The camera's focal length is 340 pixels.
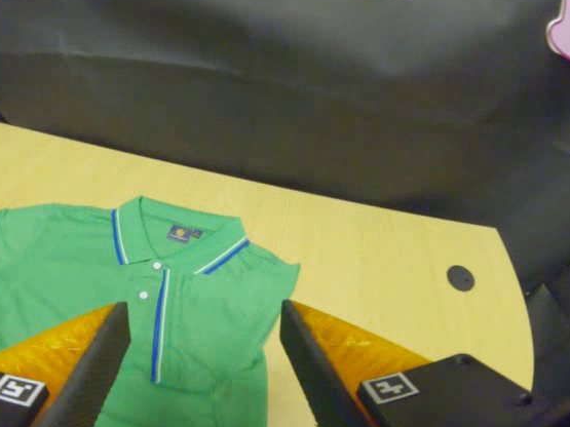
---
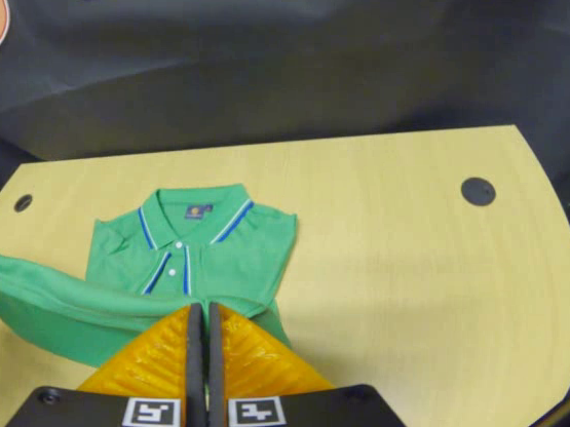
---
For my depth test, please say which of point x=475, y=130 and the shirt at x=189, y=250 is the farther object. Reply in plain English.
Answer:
My answer is point x=475, y=130.
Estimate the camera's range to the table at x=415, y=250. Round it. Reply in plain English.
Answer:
39 centimeters, roughly.
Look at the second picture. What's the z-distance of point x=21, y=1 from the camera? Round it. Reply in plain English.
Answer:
30 centimeters from the camera.
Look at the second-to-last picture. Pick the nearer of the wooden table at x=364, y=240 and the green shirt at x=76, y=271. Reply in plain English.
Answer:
The nearer one is the green shirt.
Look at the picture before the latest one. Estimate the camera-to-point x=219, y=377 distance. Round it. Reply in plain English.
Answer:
That's 27 centimeters.
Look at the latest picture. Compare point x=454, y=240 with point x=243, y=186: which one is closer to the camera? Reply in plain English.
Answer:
That would be point x=454, y=240.
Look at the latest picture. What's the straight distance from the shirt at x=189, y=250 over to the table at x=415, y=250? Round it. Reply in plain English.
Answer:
That's roughly 29 centimeters.
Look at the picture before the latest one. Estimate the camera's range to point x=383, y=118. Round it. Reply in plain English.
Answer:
Looks like 43 centimeters.
